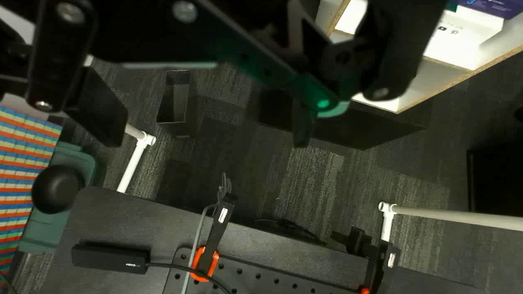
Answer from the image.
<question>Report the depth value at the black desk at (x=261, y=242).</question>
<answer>404 mm</answer>
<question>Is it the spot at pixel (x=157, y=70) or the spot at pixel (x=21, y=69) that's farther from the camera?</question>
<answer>the spot at pixel (x=157, y=70)</answer>
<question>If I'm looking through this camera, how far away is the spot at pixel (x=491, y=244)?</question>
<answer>992 mm</answer>
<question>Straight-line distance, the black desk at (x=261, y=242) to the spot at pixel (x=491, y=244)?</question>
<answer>970 mm</answer>
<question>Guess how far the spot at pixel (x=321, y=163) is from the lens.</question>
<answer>1019 mm</answer>
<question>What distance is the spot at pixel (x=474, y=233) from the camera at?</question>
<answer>987 mm</answer>
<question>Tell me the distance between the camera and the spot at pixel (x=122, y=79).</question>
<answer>999 mm</answer>
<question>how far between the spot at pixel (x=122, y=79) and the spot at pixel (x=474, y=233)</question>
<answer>1255 mm</answer>
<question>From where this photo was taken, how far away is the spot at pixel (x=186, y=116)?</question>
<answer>900 mm</answer>
